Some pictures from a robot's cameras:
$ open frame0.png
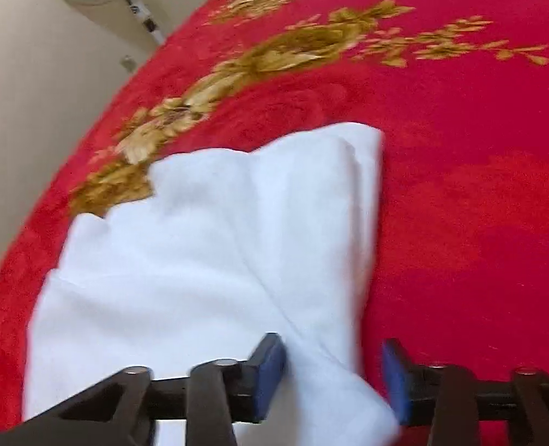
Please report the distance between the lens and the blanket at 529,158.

About 0.204 m.

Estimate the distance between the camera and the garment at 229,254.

About 0.213 m.

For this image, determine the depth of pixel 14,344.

About 0.372 m.

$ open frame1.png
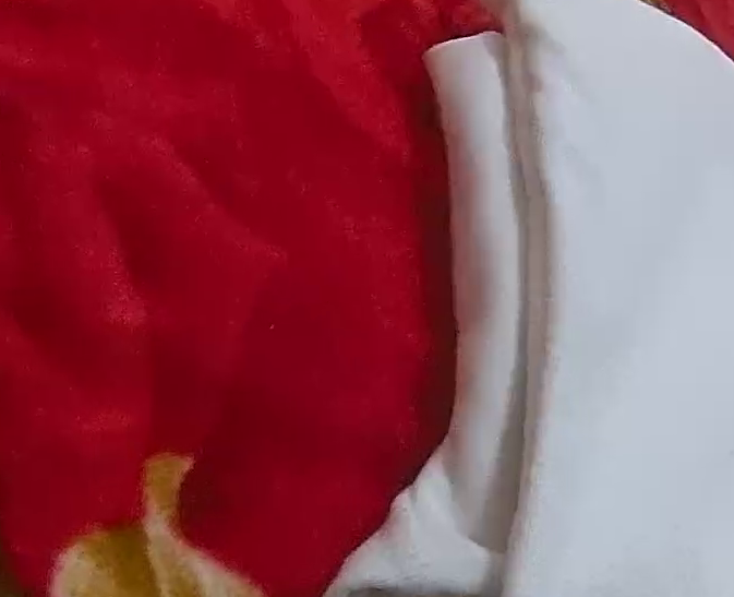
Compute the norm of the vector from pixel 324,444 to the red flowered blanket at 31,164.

About 0.095 m.

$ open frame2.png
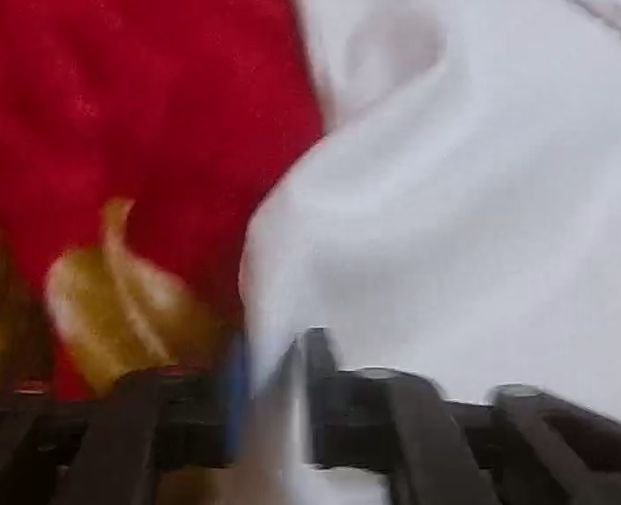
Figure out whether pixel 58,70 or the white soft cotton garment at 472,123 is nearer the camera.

Pixel 58,70.

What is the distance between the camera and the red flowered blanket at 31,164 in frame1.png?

About 0.177 m.

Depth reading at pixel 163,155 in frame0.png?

About 0.468 m.

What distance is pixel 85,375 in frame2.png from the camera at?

About 0.178 m.

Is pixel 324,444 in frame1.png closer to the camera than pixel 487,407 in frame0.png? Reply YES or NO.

NO.

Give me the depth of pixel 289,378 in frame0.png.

About 0.137 m.

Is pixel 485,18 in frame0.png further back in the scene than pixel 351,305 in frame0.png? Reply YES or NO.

YES.

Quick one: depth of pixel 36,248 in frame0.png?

About 0.509 m.

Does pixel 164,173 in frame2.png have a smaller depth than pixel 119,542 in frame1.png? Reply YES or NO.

NO.

